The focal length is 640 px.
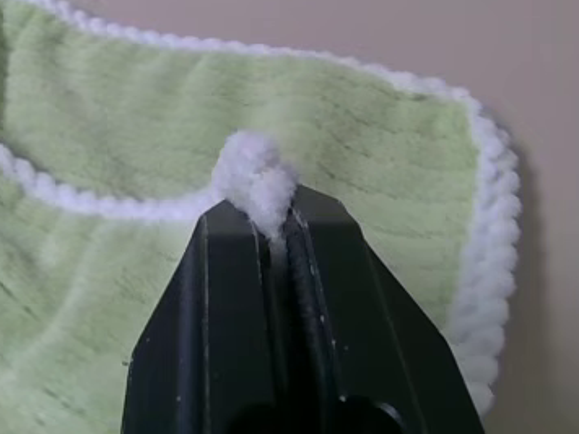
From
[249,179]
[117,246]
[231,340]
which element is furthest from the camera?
[117,246]

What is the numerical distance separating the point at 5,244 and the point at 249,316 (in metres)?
0.092

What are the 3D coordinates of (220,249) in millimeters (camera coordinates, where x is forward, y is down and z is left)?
(72, 4, 8)

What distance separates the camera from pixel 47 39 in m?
0.209

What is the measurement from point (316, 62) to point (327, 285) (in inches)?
4.15

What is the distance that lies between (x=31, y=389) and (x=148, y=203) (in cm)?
4.7

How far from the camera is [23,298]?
126 millimetres

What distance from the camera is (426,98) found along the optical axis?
15.1 cm

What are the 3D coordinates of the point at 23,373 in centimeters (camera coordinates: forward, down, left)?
(11.4, 2.9, 4.8)

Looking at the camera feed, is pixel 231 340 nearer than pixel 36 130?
Yes

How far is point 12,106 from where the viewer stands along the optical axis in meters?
0.186

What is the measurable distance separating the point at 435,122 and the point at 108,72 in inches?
3.92

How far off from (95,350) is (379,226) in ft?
0.195

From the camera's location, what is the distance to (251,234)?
0.250 feet

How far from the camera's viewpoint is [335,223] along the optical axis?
0.257 feet

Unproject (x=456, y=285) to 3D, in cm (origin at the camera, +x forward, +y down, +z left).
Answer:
(12.2, 1.2, -3.0)

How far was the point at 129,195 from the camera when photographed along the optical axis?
14.4 centimetres

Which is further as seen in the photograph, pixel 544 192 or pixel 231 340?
pixel 544 192

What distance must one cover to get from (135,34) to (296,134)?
90 millimetres

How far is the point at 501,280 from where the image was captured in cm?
12.6

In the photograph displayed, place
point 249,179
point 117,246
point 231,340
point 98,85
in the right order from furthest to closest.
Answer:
point 98,85
point 117,246
point 249,179
point 231,340

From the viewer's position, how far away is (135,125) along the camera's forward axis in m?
0.165

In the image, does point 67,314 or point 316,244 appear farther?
point 67,314
